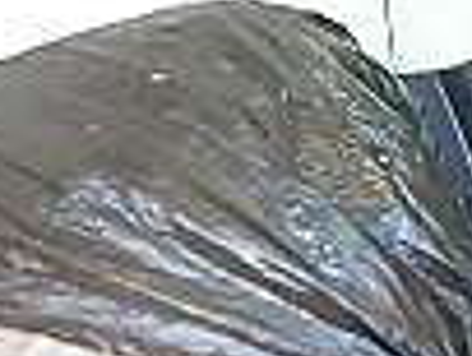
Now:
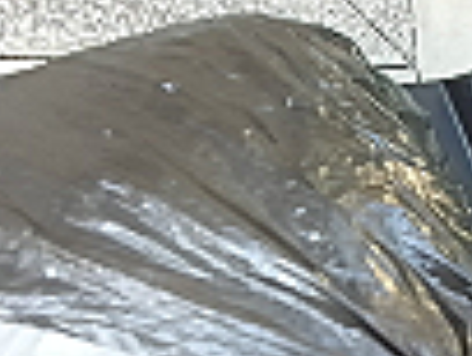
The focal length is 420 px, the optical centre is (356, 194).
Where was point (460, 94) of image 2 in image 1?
[455, 86]
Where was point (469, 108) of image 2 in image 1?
[465, 101]
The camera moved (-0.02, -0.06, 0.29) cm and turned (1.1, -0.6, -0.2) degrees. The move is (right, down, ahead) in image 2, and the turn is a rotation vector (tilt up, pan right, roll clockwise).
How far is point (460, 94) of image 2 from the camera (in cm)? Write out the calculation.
In image 1: (455, 86)
Lens distortion: small
Corrected for the turn = (455, 86) rotated by (-1.1, 0.6, 0.2) degrees = (460, 95)
Shift in y = 95 - 94 = 1 px, too small to triangulate
Depth by eye ~ 54.2 cm
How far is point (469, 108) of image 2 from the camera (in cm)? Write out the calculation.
In image 1: (465, 101)
Lens distortion: small
Corrected for the turn = (465, 101) rotated by (-1.1, 0.6, 0.2) degrees = (470, 110)
Shift in y = 110 - 108 = 2 px, too small to triangulate
Depth by eye ~ 53.2 cm
